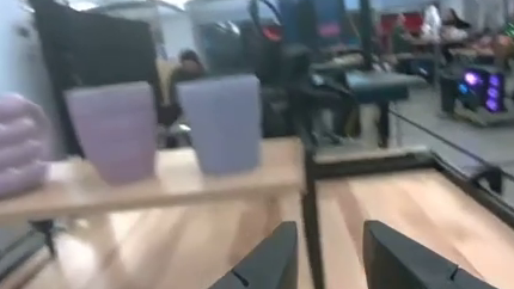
The arm's lateral step to align the jaws with the mugs at [115, 128] is 20cm to the left.
The distance between the lens and the mugs at [115, 128] is 41cm.
